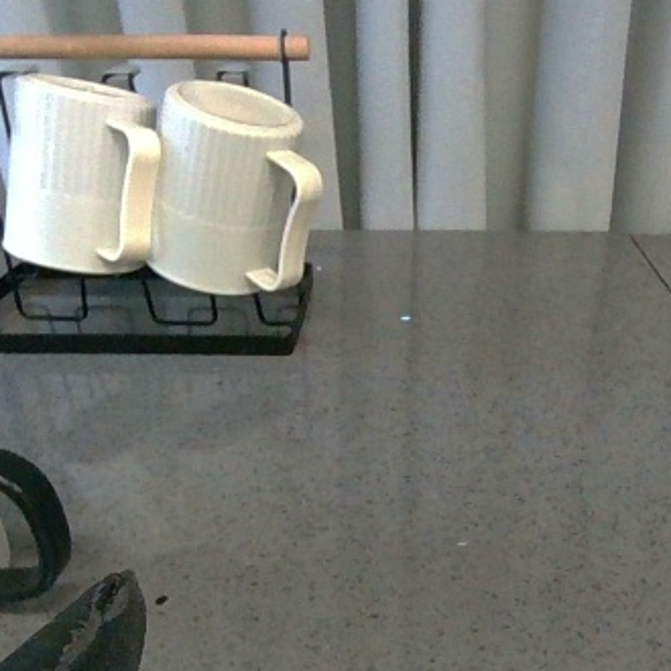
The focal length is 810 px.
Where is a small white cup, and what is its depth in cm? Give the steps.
Position in the image: (84, 143)
Opposite edges: (74, 271), (90, 84)
Size in the image = √((90 − 74)² + (271 − 84)²) = 188 px
Actual size ≈ 10.1 cm
Distance from the camera = focal length × actual size / size in the image = 810 × 10.1 / 188 = 43.5 cm
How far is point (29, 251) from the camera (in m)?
0.458
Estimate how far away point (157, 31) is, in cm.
65.2
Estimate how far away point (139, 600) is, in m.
0.099
